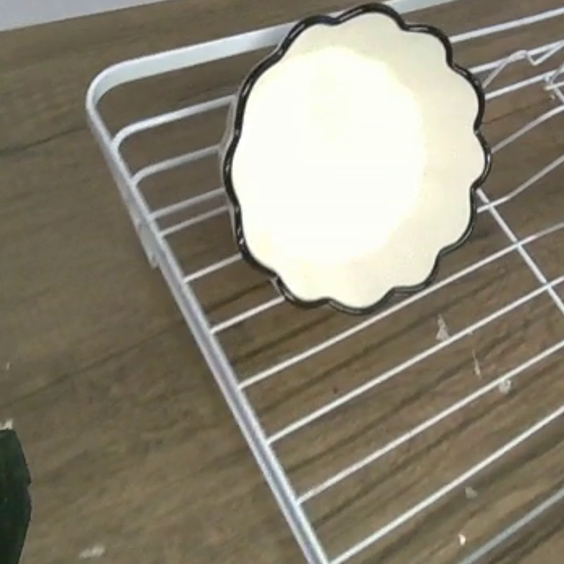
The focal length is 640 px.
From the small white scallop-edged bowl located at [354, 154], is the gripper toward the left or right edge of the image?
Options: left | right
left
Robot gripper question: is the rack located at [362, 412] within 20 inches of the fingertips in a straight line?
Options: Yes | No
Yes
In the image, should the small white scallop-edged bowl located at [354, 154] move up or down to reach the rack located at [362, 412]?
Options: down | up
down
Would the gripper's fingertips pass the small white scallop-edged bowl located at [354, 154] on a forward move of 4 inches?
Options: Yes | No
No
